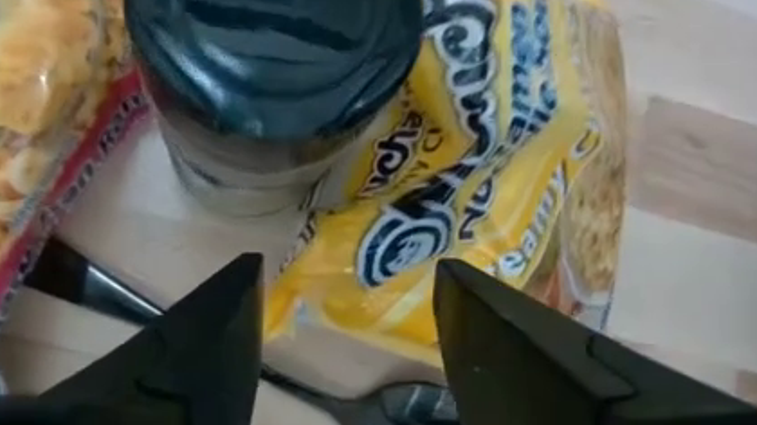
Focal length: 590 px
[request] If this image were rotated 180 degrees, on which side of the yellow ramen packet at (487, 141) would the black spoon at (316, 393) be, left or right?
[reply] right
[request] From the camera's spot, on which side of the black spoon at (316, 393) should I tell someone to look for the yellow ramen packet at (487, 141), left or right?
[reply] right
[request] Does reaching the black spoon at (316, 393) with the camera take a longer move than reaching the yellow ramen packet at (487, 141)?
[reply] yes
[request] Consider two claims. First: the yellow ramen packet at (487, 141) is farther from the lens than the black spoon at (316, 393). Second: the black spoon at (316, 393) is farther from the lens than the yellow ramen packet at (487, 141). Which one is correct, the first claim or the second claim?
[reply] the second claim
